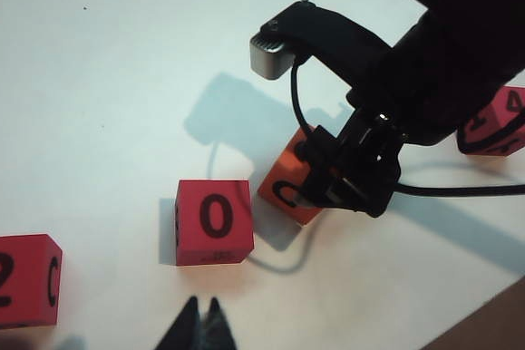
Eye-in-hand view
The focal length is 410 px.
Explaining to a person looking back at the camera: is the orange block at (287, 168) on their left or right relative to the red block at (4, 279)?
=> left
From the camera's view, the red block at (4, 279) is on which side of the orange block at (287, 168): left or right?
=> left
